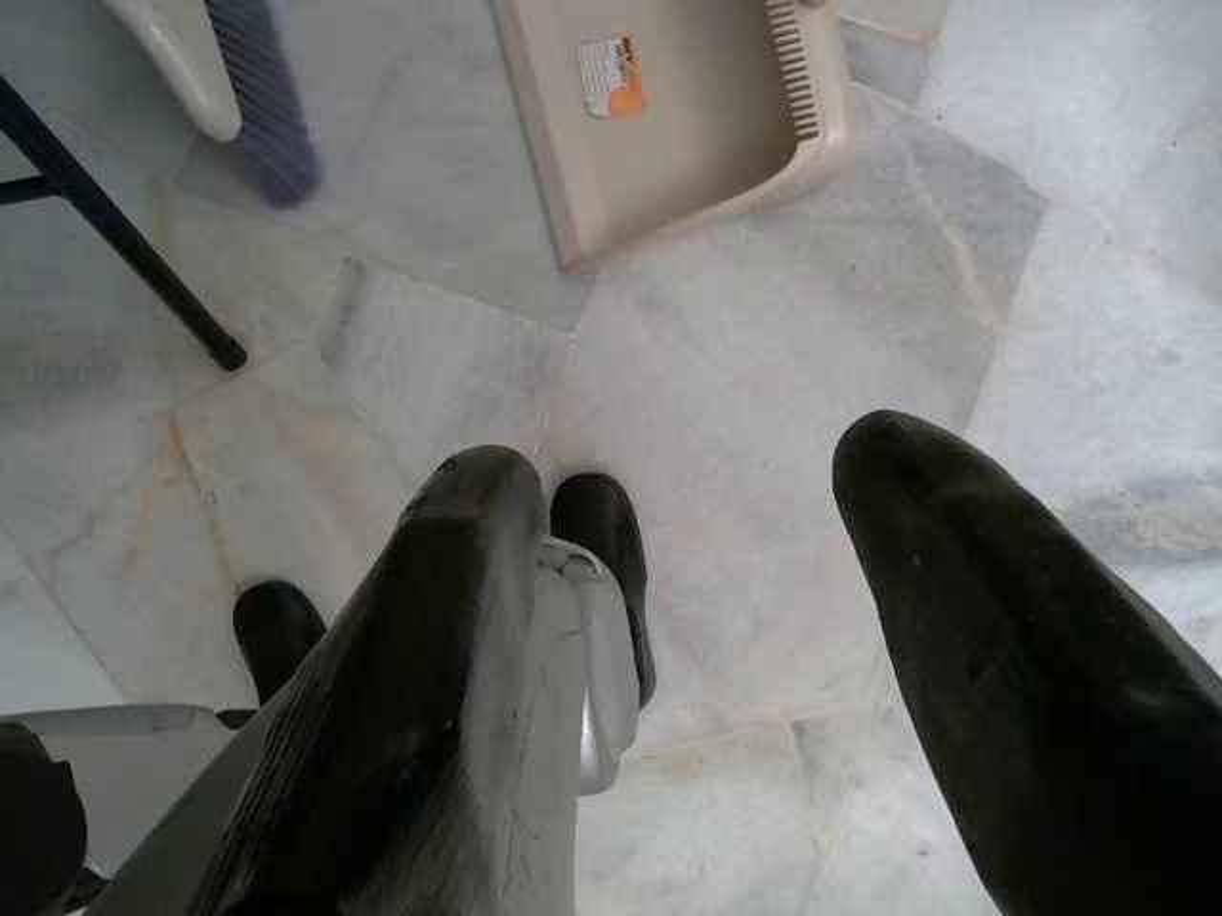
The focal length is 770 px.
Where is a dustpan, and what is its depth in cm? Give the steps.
Location: (676, 115)
Edges: (527, 136), (843, 53)
Apparent size = √((843 − 527)² + (136 − 53)²) = 327 px
True size ≈ 24.5 cm
Depth = focal length × true size ÷ apparent size = 770 × 24.5 ÷ 327 = 57.7 cm
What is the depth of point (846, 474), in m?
0.098
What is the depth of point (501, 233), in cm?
62.7
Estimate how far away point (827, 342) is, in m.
0.620
